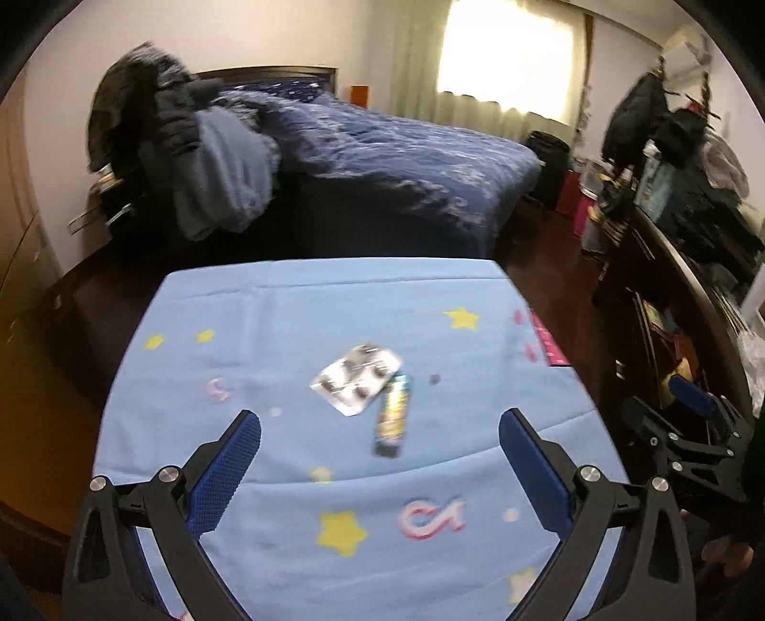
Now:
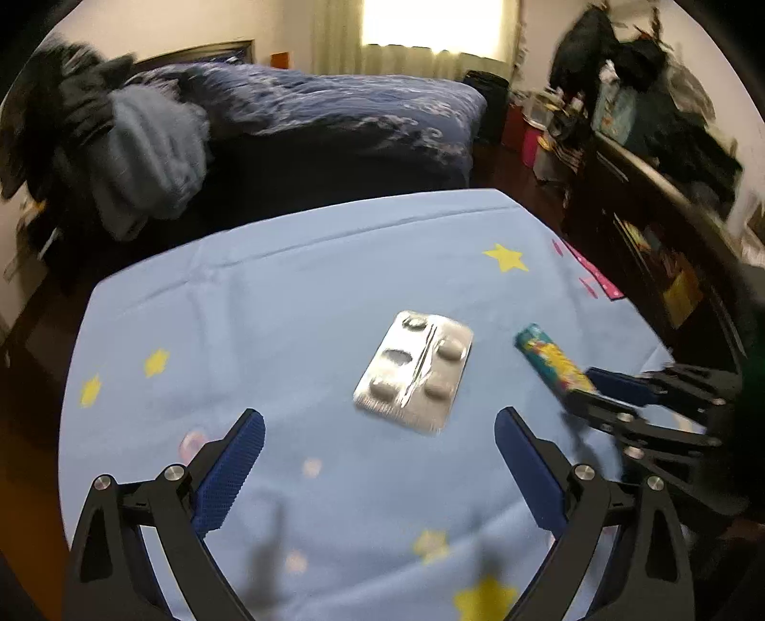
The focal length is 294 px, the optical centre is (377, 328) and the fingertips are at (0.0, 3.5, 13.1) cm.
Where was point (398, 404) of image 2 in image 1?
[335, 393]
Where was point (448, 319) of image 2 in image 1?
[390, 352]
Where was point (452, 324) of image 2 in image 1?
[390, 356]
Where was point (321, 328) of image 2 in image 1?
[309, 340]
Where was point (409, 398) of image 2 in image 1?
[343, 391]
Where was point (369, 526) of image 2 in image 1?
[292, 452]
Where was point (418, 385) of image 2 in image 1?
[352, 385]
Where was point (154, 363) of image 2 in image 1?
[204, 335]
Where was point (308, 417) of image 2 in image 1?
[283, 386]
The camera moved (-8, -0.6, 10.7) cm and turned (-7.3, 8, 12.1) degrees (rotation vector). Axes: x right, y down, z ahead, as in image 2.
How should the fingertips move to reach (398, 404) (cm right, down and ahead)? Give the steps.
In image 1: (335, 393)
Lens distortion: small
Without the rotation = (335, 393) rotated by (7.3, -8, -12.1) degrees = (305, 368)
Shift in x = 305 − 398 = -93 px
Pixels from centre = 305 − 377 = -72 px
Depth = (focal length × move right − pixels from centre × move ahead) / shift = (294 × (-8) − (-72) × 10.7) / (-93) = (-2352 − (-770.4)) / (-93) = -1581.6 / (-93) = 17.0 cm
Right of the camera = (x − centre x) × depth / focal length = (398 − 377) × 17.0 / 294 = 1.2 cm
Down from the camera = (y − centre y) × depth / focal length = (404 − 328) × 17.0 / 294 = 4.4 cm
Offset = (right, down, depth) − fingertips = (1.2, 4.4, 17.0) − (0.0, 3.5, 13.1) = (1.2, 0.9, 3.9) cm
Between the fingers? no
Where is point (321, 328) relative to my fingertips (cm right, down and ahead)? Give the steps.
In image 1: (309, 340)
Lens distortion: small
Without the rotation = (309, 340) rotated by (7.3, -8, -12.1) degrees = (265, 321)
Shift in x = 265 − 321 = -56 px
Pixels from centre = 265 − 377 = -112 px
Depth = (focal length × move right − pixels from centre × move ahead) / shift = (294 × (-8) − (-112) × 10.7) / (-56) = (-2352 − (-1198.4)) / (-56) = -1153.6 / (-56) = 20.6 cm
Right of the camera = (x − centre x) × depth / focal length = (321 − 377) × 20.6 / 294 = -3.9 cm
Down from the camera = (y − centre y) × depth / focal length = (328 − 328) × 20.6 / 294 = 0.0 cm
Offset = (right, down, depth) − fingertips = (-3.9, 0.0, 20.6) − (0.0, 3.5, 13.1) = (-3.9, -3.5, 7.5) cm
Between the fingers? no
